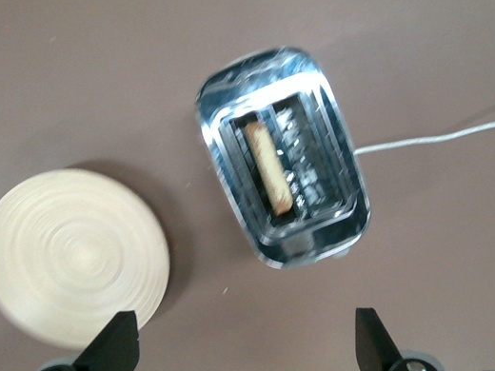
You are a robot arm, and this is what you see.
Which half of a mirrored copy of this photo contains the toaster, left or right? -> left
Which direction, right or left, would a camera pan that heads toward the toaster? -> right
